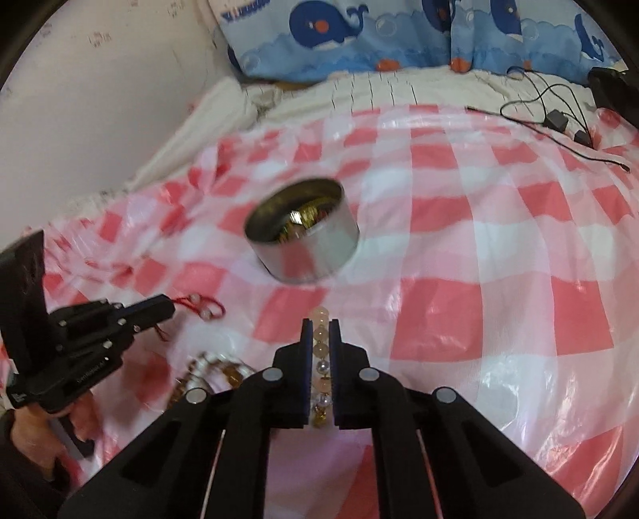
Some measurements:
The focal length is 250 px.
the tin real width: 8.8cm
